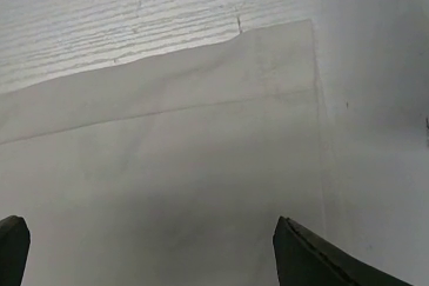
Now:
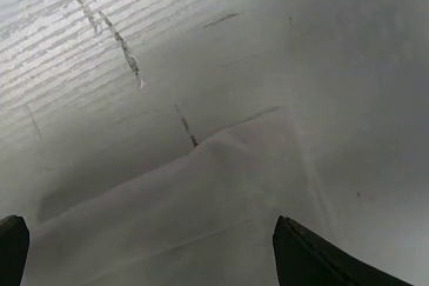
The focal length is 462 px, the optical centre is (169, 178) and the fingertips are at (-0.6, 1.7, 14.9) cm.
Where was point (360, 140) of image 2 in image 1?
[357, 63]
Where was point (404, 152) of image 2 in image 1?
[387, 81]
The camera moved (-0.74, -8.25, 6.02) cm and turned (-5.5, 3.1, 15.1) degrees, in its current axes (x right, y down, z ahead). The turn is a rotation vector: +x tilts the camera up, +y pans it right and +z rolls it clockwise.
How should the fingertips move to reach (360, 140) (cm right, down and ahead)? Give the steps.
Match in image 1: (357, 63)
Lens distortion: small
With the camera's turn undone = (357, 63) rotated by (5.5, -3.1, -15.1) degrees = (292, -25)
Parallax in y = -25 − 140 = -165 px
Pixels from centre = -25 − 178 = -203 px
Depth = (focal length × move down − pixels from centre × move ahead) / parallax = (462 × (-8.25) − (-203) × 6.02) / (-165) = (-3811.5 − (-1222.06)) / (-165) = -2589.44 / (-165) = 15.7 cm
Right of the camera = (x − centre x) × depth / focal length = (360 − 169) × 15.7 / 462 = 6.5 cm
Down from the camera = (y − centre y) × depth / focal length = (140 − 178) × 15.7 / 462 = -1.3 cm
Offset = (right, down, depth) − fingertips = (6.5, -1.3, 15.7) − (-0.6, 1.7, 14.9) = (7.1, -3.0, 0.8) cm
Between the fingers? no
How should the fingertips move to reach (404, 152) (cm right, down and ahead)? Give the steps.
Match in image 1: (387, 81)
Lens distortion: small
With the camera's turn undone = (387, 81) rotated by (5.5, -3.1, -15.1) degrees = (325, -14)
Parallax in y = -14 − 152 = -166 px
Pixels from centre = -14 − 178 = -192 px
Depth = (focal length × move down − pixels from centre × move ahead) / parallax = (462 × (-8.25) − (-192) × 6.02) / (-166) = (-3811.5 − (-1155.84)) / (-166) = -2655.66 / (-166) = 16.0 cm
Right of the camera = (x − centre x) × depth / focal length = (404 − 169) × 16.0 / 462 = 8.1 cm
Down from the camera = (y − centre y) × depth / focal length = (152 − 178) × 16.0 / 462 = -0.9 cm
Offset = (right, down, depth) − fingertips = (8.1, -0.9, 16.0) − (-0.6, 1.7, 14.9) = (8.7, -2.6, 1.1) cm
Between the fingers? no
